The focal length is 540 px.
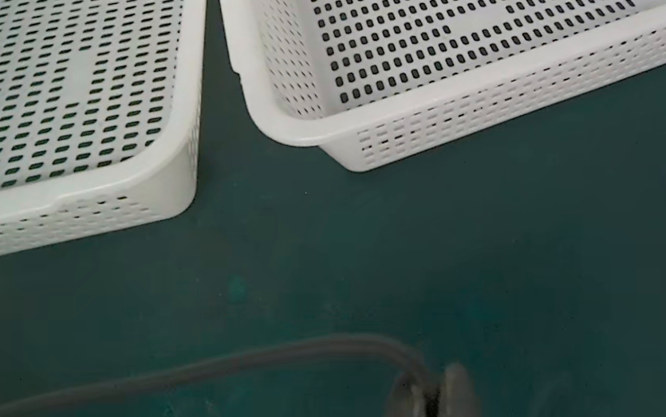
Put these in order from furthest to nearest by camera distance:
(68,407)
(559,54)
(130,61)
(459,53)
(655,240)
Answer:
1. (130,61)
2. (459,53)
3. (68,407)
4. (655,240)
5. (559,54)

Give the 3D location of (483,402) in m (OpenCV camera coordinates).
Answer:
(0.083, 0.094, 0.302)

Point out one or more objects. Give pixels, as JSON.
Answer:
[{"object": "black cable", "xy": [137, 385]}]

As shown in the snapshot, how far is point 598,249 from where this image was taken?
0.318 meters

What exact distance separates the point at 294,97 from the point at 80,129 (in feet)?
0.615

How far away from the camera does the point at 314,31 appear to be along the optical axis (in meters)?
0.433

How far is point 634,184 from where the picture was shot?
0.328 metres

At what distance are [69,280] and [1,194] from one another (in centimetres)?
11.0

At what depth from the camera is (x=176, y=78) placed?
308 millimetres

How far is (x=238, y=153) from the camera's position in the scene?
1.330 feet

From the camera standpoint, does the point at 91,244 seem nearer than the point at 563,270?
No

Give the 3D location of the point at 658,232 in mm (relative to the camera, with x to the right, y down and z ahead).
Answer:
(201, 15, 313)

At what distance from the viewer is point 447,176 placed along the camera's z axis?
0.362 meters

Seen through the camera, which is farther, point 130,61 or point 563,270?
point 130,61

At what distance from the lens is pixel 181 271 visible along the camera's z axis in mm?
377

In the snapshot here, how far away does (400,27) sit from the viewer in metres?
0.420

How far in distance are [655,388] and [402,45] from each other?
27.6 cm
